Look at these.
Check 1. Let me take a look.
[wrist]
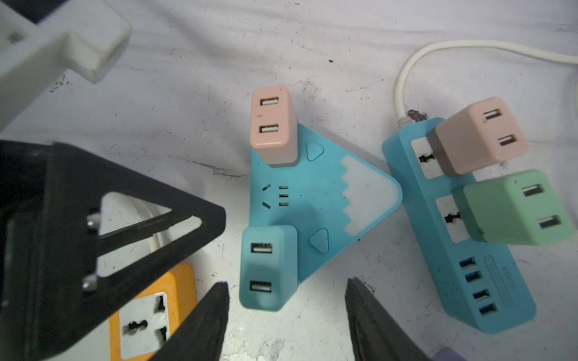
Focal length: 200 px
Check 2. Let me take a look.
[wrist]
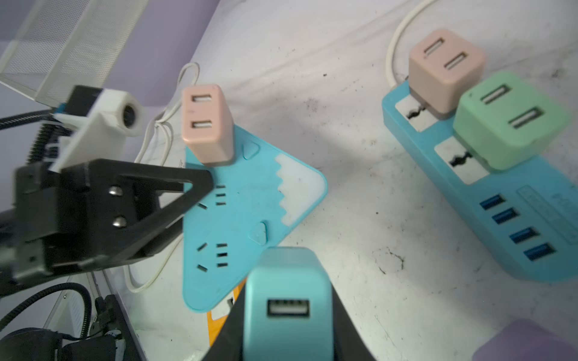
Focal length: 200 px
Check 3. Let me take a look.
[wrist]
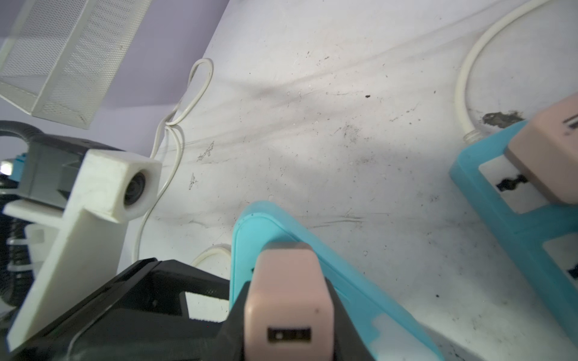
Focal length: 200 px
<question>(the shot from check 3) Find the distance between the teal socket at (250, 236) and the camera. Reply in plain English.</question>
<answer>The teal socket at (250, 236) sits 10.2 cm from the camera.</answer>
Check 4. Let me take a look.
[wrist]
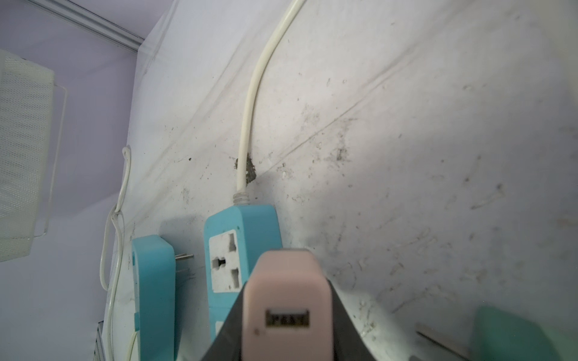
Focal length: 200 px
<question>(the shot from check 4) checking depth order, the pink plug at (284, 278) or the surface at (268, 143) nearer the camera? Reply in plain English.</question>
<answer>Of the surface at (268, 143) and the pink plug at (284, 278), the one nearer the lens is the pink plug at (284, 278).</answer>
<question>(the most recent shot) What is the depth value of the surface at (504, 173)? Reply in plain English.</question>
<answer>The camera is separated from the surface at (504, 173) by 7.3 cm.</answer>
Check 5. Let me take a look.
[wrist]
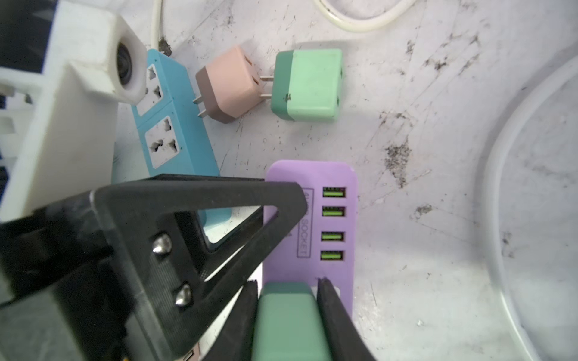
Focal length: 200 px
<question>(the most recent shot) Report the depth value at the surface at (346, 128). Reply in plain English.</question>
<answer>The surface at (346, 128) lies at roughly 15.0 cm from the camera.</answer>
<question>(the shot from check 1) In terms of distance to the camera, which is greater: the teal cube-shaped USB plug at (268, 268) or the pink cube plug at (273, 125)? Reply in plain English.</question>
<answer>Of the two, the teal cube-shaped USB plug at (268, 268) and the pink cube plug at (273, 125), the farther is the pink cube plug.</answer>
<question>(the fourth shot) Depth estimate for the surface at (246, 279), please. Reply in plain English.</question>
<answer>The distance from the camera to the surface at (246, 279) is 11.6 cm.</answer>
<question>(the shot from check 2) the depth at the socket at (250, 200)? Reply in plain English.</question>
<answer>Judging by eye, the socket at (250, 200) is 16.1 cm from the camera.</answer>
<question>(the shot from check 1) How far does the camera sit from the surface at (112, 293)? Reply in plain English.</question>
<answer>The depth at the surface at (112, 293) is 8.2 cm.</answer>
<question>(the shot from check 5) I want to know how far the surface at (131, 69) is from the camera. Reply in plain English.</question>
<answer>From the lens, the surface at (131, 69) is about 10.0 cm away.</answer>
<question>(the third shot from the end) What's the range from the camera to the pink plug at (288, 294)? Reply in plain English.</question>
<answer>From the lens, the pink plug at (288, 294) is about 5.9 cm away.</answer>
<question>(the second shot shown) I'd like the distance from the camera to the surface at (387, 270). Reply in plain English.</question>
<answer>The surface at (387, 270) lies at roughly 17.5 cm from the camera.</answer>
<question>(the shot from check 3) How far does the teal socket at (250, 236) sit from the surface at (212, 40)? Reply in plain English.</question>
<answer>The surface at (212, 40) and the teal socket at (250, 236) sit about 50.1 cm from each other.</answer>
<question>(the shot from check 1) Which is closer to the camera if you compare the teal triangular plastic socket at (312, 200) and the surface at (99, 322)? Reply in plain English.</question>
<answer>Of the teal triangular plastic socket at (312, 200) and the surface at (99, 322), nearest the camera position is the surface at (99, 322).</answer>
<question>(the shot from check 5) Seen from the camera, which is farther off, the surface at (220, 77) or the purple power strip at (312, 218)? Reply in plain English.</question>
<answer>Between the purple power strip at (312, 218) and the surface at (220, 77), the one that lies farther from the camera is the surface at (220, 77).</answer>
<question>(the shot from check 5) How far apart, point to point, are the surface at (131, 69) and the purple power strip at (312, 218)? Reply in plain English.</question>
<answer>A string stretched from the surface at (131, 69) to the purple power strip at (312, 218) would measure 11.4 cm.</answer>
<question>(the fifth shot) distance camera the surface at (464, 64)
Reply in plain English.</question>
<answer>The picture puts the surface at (464, 64) at a depth of 12.5 cm.</answer>
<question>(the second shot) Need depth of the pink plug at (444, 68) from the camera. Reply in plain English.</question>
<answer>The pink plug at (444, 68) sits 12.9 cm from the camera.</answer>
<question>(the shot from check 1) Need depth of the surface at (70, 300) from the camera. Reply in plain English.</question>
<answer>The surface at (70, 300) lies at roughly 7.1 cm from the camera.</answer>
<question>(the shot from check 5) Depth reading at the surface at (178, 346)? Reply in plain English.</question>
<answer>The distance from the camera to the surface at (178, 346) comes out to 7.4 cm.</answer>
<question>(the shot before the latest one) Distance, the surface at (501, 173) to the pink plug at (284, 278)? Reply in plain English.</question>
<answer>The distance separating the surface at (501, 173) and the pink plug at (284, 278) is roughly 8.5 cm.</answer>
